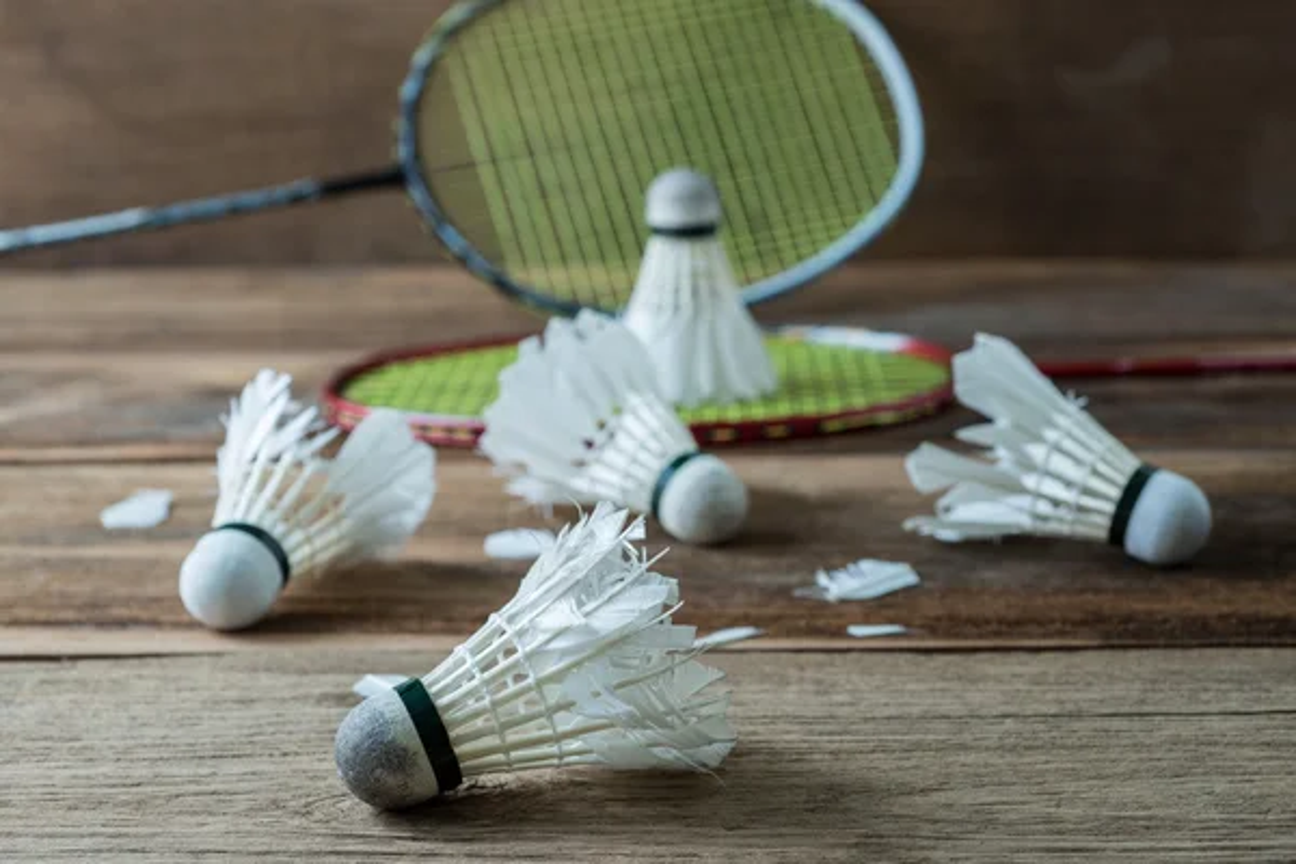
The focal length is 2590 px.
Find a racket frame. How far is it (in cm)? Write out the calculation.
Pixel: (700, 430)
Edges: (320, 396), (951, 400)
Span in pixels = sqrt((951 - 320)**2 + (400 - 396)**2) = 631 px
Real span ~ 22.4 cm
Depth = focal length * real span / span in pixels = 2590 * 22.4 / 631 = 91.9 cm
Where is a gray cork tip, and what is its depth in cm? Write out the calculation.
Pixel: (383, 754)
Edges: (361, 703), (407, 806)
Span in pixels = sqrt((407 - 361)**2 + (806 - 703)**2) = 113 px
Real span ~ 2.6 cm
Depth = focal length * real span / span in pixels = 2590 * 2.6 / 113 = 59.6 cm
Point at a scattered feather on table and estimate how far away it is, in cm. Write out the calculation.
Pixel: (860, 582)
Edges: (793, 592), (916, 573)
Span in pixels = sqrt((916 - 793)**2 + (592 - 573)**2) = 124 px
Real span ~ 3.6 cm
Depth = focal length * real span / span in pixels = 2590 * 3.6 / 124 = 75.2 cm
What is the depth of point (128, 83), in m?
1.334
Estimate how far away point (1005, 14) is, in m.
1.291
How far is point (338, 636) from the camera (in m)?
0.717
